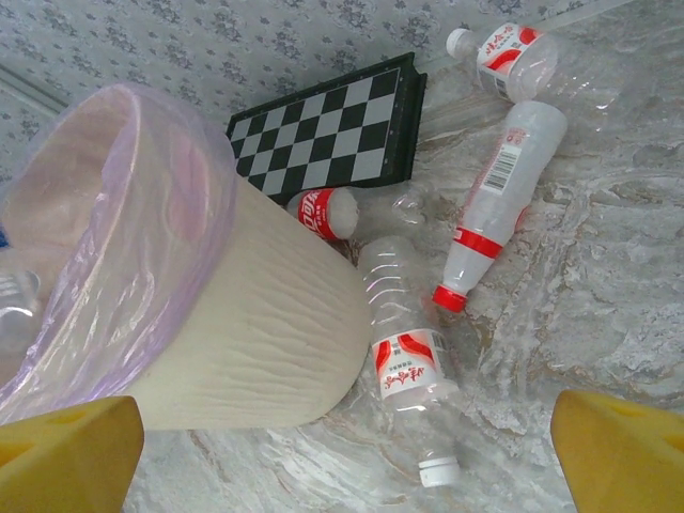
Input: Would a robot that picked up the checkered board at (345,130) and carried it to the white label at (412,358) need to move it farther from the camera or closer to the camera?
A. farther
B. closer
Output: B. closer
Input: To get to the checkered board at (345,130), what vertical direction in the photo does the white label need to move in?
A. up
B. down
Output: A. up
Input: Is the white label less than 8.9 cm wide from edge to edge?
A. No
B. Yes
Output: B. Yes
